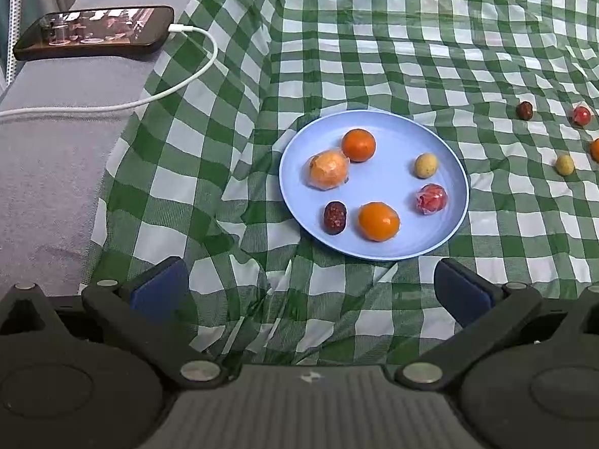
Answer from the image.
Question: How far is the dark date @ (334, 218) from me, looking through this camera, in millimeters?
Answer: about 359 mm

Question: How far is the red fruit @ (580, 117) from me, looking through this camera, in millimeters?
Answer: about 484 mm

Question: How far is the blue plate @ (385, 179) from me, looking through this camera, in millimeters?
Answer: about 411 mm

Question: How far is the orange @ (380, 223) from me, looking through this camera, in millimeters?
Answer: about 347 mm

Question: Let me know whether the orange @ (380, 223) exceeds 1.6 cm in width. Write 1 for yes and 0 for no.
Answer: 1

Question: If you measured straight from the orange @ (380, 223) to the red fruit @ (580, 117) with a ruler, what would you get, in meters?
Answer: about 0.405 m

